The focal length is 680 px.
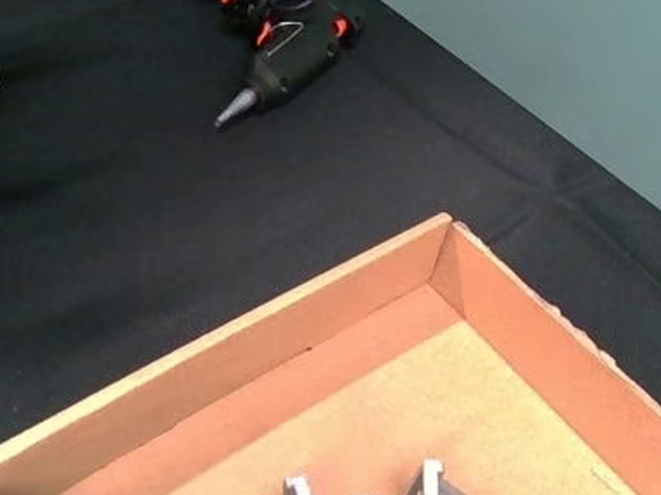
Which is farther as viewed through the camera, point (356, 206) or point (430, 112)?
point (430, 112)

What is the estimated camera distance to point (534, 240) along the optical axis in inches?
13.09

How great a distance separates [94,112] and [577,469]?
28.1cm

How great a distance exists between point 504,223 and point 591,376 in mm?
104

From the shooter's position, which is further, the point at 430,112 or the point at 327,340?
the point at 430,112

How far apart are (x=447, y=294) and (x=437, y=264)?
0.53 inches

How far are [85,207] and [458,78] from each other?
0.741 ft

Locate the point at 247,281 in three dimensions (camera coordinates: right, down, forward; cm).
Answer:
(-3.7, 1.5, 29.6)

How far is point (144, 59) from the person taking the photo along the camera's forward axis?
0.39m

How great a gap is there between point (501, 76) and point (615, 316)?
0.51 metres

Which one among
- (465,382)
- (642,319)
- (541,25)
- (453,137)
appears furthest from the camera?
(541,25)

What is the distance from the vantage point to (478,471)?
252 mm

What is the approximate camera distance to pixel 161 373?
8.58 inches

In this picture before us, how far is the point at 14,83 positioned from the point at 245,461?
24.9 centimetres

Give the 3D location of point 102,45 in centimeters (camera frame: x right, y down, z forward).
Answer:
(-13.3, -11.8, 38.9)

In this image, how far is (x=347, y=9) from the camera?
406 mm

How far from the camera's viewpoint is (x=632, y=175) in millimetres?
688

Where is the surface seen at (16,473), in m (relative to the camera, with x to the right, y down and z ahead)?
(-0.097, 0.070, 0.198)

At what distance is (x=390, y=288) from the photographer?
286 millimetres

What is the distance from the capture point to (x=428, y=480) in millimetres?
206

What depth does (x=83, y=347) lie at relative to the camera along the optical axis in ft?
0.86

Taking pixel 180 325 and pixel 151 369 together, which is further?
pixel 180 325

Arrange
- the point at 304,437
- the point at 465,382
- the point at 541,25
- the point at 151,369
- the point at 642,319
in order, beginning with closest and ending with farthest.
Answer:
the point at 151,369
the point at 304,437
the point at 465,382
the point at 642,319
the point at 541,25
